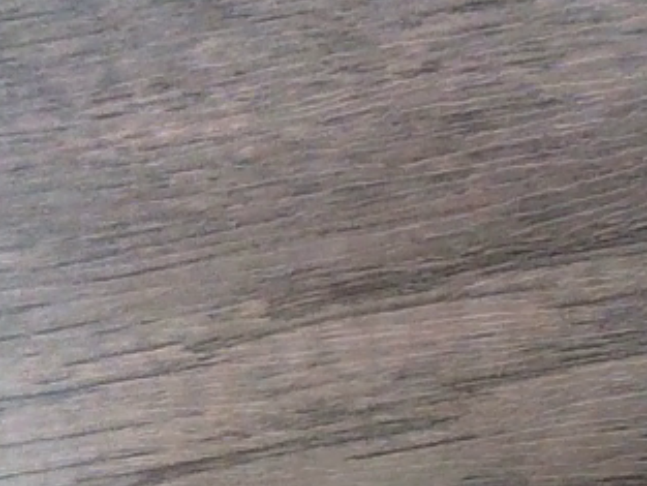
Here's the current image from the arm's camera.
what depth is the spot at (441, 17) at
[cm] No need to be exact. 9
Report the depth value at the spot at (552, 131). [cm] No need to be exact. 9
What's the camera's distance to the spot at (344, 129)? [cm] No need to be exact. 9
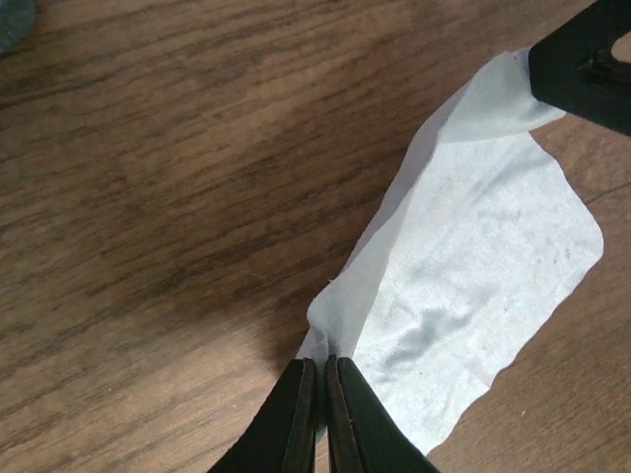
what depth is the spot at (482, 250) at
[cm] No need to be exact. 15
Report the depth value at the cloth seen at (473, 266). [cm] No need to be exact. 15
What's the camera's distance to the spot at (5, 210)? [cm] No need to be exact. 11
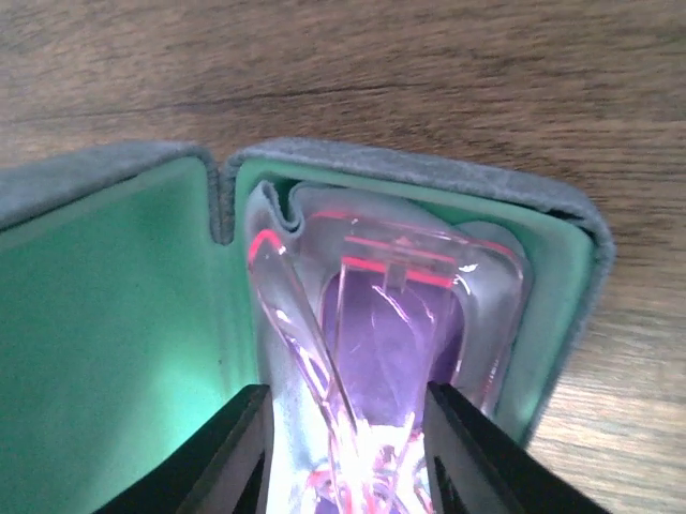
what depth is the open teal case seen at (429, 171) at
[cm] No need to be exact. 7
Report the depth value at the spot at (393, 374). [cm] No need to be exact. 10
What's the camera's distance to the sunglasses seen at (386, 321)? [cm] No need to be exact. 9
